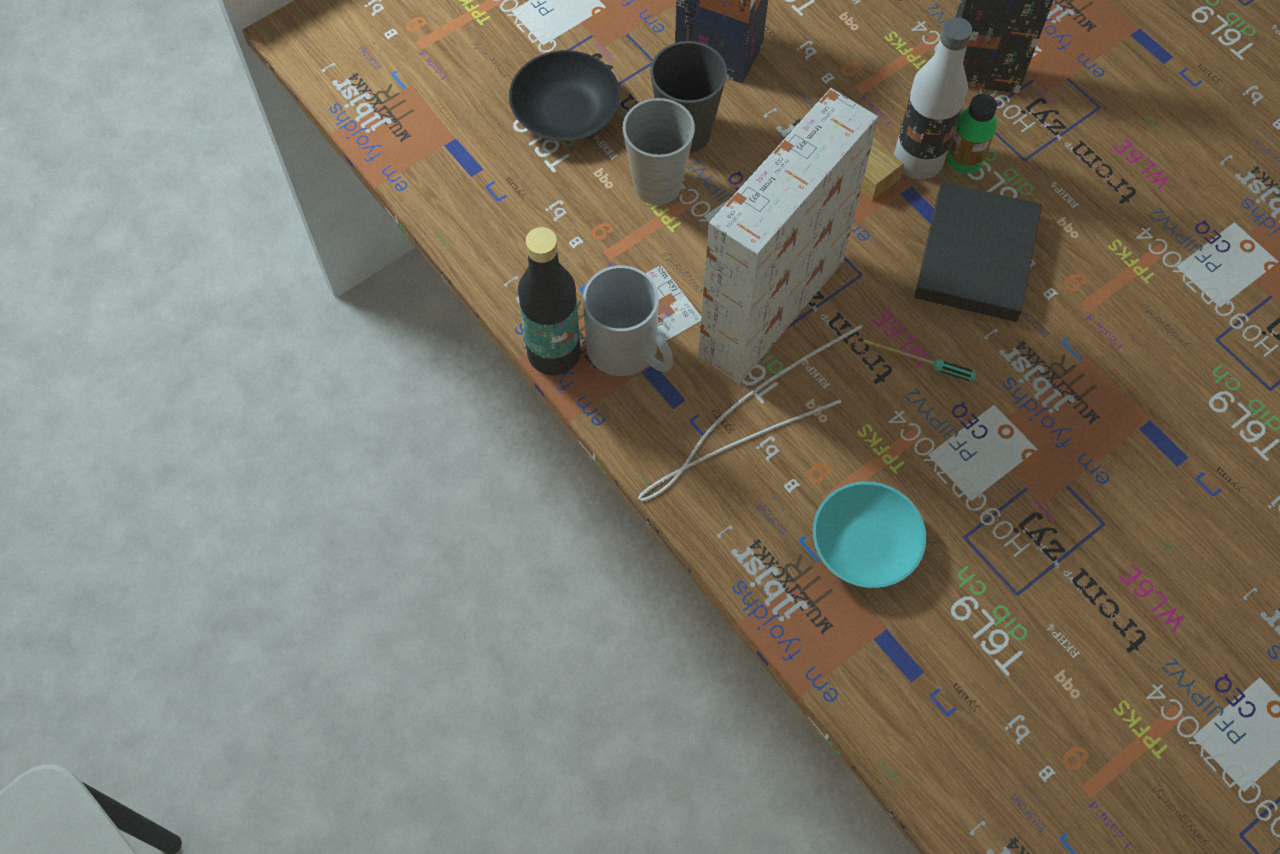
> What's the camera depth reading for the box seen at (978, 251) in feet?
5.4
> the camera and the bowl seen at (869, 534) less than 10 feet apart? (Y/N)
Y.
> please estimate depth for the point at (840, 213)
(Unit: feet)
5.0
